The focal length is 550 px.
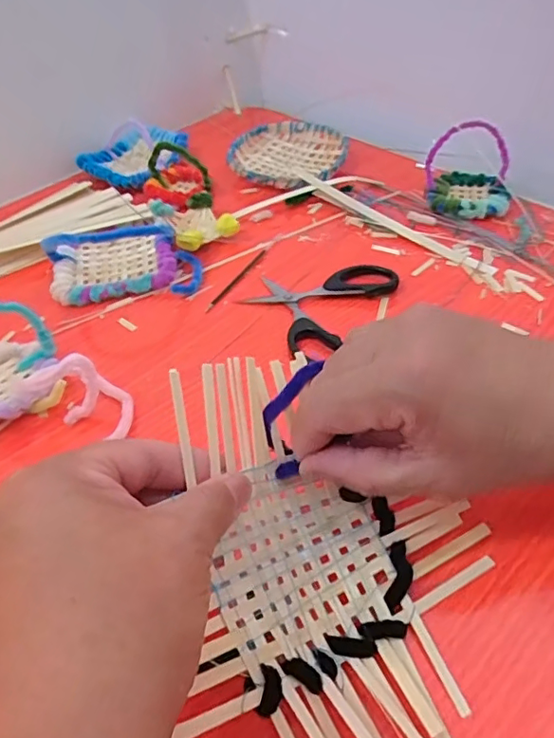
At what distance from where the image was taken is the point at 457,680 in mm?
223

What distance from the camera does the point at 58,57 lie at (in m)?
0.78

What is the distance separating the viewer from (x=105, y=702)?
0.13 metres

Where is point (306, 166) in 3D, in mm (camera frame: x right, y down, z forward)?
(29, -196, 534)

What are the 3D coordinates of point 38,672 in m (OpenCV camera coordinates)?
(-0.057, 0.072, 0.131)

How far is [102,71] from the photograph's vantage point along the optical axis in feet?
2.53

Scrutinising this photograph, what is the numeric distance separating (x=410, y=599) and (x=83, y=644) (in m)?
0.15

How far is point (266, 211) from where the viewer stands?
18.40 inches

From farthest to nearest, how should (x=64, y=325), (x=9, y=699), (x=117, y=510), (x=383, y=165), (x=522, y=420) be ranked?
(x=383, y=165) → (x=64, y=325) → (x=522, y=420) → (x=117, y=510) → (x=9, y=699)

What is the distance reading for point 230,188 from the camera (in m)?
0.52

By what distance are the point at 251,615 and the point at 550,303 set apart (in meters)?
0.29

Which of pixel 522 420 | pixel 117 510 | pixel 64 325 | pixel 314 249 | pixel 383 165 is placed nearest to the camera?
pixel 117 510

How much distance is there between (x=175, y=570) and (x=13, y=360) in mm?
255

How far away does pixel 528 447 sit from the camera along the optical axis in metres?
0.20

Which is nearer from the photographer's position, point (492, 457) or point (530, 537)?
point (492, 457)

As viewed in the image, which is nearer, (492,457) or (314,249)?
(492,457)

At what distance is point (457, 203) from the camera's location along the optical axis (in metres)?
0.45

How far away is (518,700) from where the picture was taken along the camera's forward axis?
8.58 inches

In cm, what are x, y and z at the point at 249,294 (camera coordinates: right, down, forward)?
(-2.0, -5.4, 39.9)

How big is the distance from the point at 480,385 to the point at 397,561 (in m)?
0.10

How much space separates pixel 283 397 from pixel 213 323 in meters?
0.15

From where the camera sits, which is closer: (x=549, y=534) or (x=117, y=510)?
(x=117, y=510)

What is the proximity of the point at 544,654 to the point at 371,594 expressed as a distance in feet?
0.24
